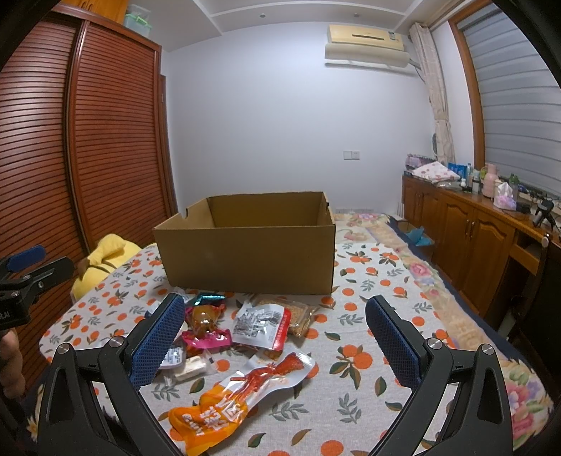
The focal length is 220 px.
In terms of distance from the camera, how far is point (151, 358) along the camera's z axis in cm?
6.4

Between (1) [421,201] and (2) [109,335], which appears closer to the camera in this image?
(2) [109,335]

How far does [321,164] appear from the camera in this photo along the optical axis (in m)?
2.134

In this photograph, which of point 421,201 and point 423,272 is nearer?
point 423,272

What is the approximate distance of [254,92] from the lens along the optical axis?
6.279 feet

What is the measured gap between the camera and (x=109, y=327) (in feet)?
0.848

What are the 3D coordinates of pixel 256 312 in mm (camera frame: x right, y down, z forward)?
(-30, 108, 266)

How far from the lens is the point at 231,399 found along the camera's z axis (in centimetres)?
16.4

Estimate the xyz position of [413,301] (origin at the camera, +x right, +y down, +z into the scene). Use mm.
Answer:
(216, 118, 294)

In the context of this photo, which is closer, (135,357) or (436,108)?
(135,357)

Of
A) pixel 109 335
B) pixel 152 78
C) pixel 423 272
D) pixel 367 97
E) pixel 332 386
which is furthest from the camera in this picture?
pixel 367 97

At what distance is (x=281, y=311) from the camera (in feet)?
0.886

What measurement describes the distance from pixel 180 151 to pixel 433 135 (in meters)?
2.824

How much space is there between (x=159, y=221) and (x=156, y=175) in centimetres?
29.9

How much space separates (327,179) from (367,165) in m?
0.451

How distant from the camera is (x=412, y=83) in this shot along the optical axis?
168.4 centimetres

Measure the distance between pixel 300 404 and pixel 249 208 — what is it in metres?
0.456

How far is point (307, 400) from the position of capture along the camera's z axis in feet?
0.571

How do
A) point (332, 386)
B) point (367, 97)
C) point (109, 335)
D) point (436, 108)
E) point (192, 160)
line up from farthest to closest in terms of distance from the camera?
point (192, 160), point (367, 97), point (436, 108), point (109, 335), point (332, 386)

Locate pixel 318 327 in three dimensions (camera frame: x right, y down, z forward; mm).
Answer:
(53, 137, 279)

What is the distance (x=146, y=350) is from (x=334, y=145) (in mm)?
2250

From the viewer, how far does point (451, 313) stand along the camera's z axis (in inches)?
21.56

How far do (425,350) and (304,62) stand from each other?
2429 mm
